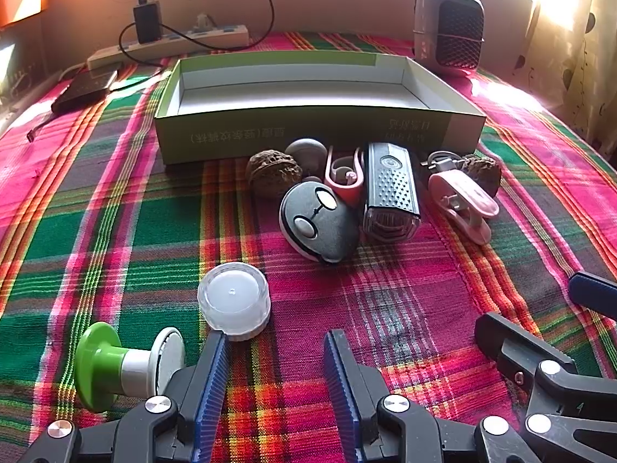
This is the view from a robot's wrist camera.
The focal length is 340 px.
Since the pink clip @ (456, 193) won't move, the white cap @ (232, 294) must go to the right in the image to meet it.
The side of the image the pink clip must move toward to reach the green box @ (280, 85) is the left.
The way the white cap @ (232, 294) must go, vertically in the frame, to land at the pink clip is up.
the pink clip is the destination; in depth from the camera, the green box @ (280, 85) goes closer
